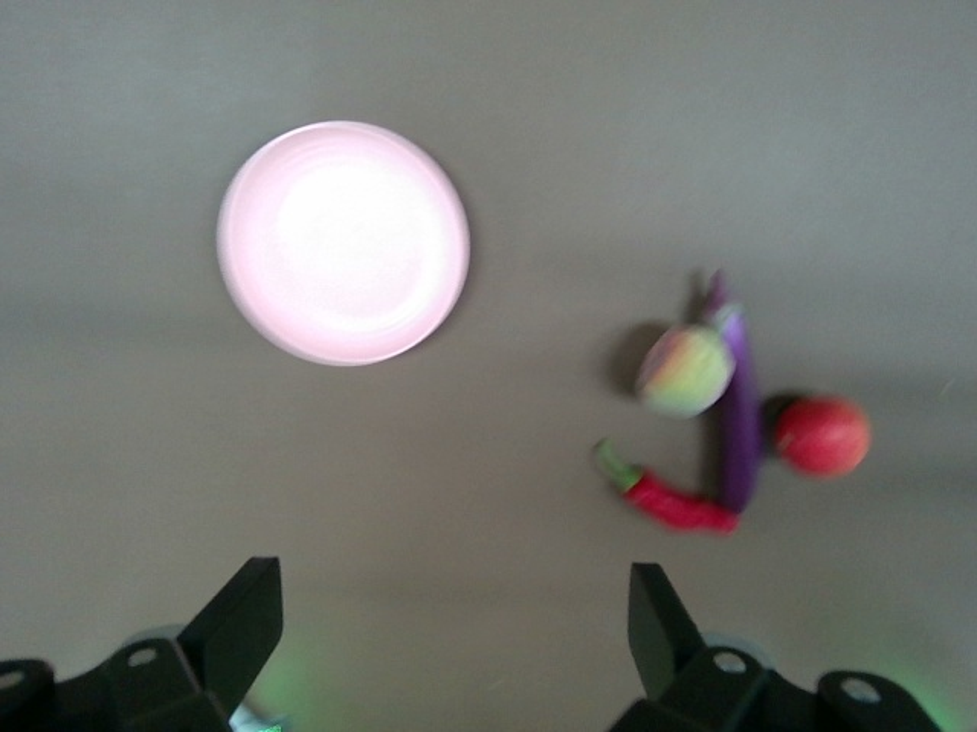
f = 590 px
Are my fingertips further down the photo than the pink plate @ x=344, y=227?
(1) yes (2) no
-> (1)
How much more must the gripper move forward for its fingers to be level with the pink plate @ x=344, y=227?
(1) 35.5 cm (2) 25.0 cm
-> (1)
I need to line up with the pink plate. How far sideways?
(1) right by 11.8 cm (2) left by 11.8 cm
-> (2)
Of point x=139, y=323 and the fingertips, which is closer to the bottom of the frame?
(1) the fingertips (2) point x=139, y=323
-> (1)
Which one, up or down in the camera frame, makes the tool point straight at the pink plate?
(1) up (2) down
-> (1)
